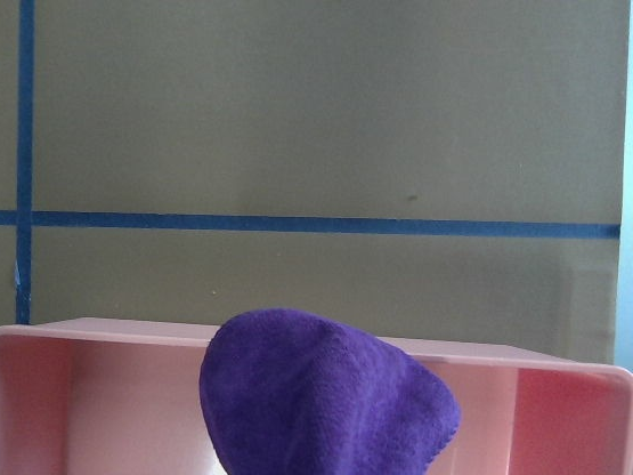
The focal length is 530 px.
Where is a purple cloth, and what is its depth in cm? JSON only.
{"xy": [327, 421], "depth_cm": 16.6}
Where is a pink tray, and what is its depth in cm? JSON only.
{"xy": [94, 457], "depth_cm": 35.4}
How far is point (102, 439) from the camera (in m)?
0.353
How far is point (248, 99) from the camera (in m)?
0.350
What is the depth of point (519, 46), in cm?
35.1
